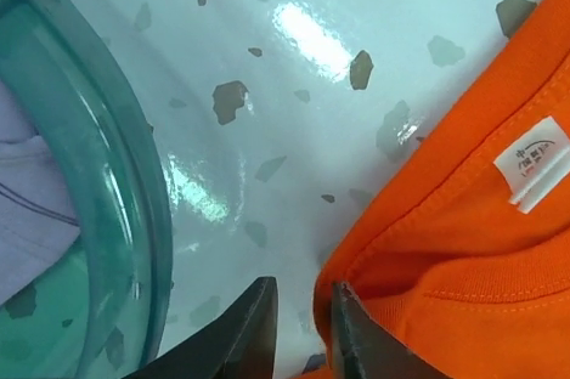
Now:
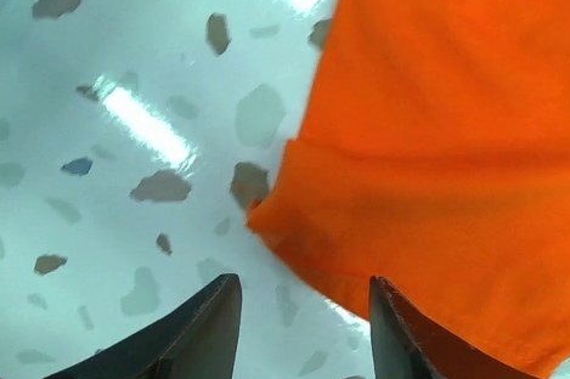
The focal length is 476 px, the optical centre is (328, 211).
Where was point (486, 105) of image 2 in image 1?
out of view
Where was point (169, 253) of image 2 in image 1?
out of view
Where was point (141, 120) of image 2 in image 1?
out of view
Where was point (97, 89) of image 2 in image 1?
out of view
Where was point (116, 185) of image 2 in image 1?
out of view
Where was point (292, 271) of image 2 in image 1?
out of view
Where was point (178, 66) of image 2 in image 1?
out of view
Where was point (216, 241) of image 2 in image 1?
out of view
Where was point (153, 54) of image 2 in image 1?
out of view
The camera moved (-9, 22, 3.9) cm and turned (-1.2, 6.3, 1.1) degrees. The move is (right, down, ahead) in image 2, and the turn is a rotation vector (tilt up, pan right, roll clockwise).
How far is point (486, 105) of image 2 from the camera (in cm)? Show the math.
In image 1: out of view, so can't triangulate
Estimated depth ≈ 18.0 cm
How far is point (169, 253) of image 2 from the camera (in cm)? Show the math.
In image 1: out of view, so can't triangulate
Estimated depth ≈ 18.6 cm
